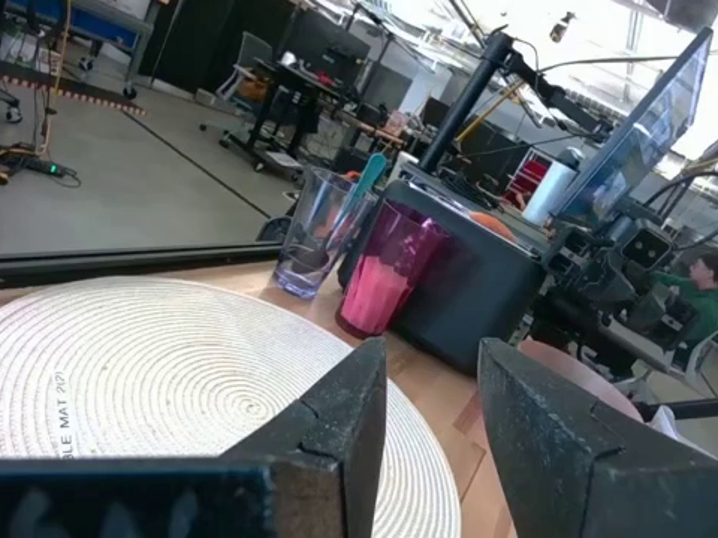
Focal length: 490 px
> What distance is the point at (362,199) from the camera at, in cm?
It's about 55.9 centimeters away.
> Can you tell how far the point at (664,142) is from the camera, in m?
The camera is 1.131 meters from the point at (664,142).
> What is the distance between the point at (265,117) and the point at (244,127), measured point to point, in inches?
Roughly 27.5 inches in a straight line.
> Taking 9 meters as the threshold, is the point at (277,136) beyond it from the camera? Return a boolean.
False
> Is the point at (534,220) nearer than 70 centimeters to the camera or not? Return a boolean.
False
